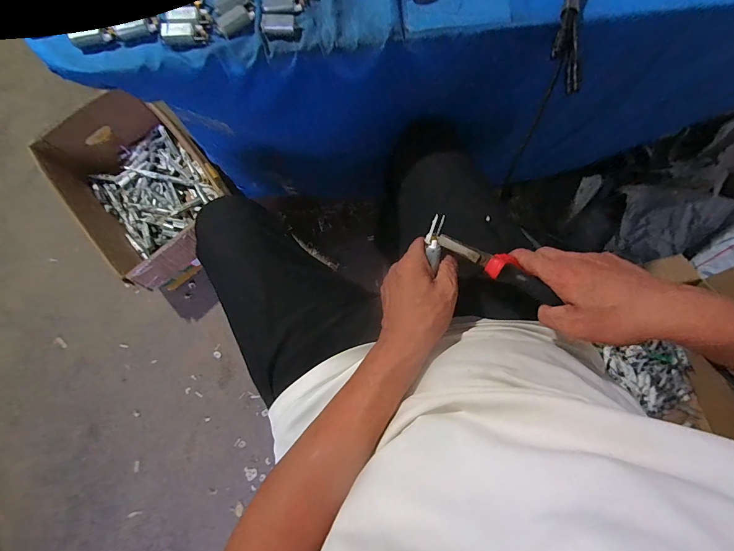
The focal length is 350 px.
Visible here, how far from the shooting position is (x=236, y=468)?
34.86 inches

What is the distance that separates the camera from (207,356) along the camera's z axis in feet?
3.088

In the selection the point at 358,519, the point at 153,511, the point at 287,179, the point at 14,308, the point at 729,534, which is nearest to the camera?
the point at 729,534

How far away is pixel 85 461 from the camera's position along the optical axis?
89.7cm

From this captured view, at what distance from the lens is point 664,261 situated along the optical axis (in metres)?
0.730

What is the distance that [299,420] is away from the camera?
37.0 centimetres

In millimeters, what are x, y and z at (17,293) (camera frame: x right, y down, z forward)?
(-955, 48, 943)

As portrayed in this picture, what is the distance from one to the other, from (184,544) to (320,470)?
82.7 centimetres

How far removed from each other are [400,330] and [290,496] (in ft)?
0.524

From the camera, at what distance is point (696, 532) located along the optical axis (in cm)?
16.5

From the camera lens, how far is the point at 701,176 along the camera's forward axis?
0.715 meters

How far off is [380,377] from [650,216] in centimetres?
84.1

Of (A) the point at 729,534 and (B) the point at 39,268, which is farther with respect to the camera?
(B) the point at 39,268

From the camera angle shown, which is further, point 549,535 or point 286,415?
point 286,415

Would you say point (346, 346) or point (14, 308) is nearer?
point (346, 346)

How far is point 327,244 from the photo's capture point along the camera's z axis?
99.4 cm

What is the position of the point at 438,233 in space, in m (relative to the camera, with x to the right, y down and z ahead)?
(0.072, -0.042, 0.351)

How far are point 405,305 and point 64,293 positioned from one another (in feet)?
3.498

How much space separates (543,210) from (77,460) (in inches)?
54.63

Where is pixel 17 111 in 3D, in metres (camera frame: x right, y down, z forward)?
(-1.101, -0.515, 1.088)

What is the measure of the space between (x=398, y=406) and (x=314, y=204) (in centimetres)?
80.4

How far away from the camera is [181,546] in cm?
81.6

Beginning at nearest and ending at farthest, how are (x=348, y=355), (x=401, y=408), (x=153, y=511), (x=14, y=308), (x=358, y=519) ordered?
(x=358, y=519)
(x=401, y=408)
(x=348, y=355)
(x=153, y=511)
(x=14, y=308)
